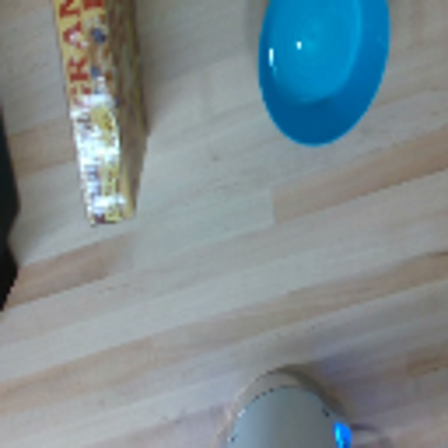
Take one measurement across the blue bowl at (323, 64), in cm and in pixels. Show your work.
Actual size ≈ 11.4 cm
Edge pixels: (260, 73), (383, 73)
Size in the image = 383 - 260 = 123 px
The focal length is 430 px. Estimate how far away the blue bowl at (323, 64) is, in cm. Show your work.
Depth = focal length · actual size / size in the image = 430 · 11.4 / 123 = 39.9 cm
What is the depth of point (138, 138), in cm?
38.9
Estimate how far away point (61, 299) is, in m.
0.514
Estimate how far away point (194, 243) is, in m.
0.494
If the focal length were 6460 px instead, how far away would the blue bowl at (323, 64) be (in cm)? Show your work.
Depth = focal length · actual size / size in the image = 6460 · 11.4 / 123 = 598.7 cm
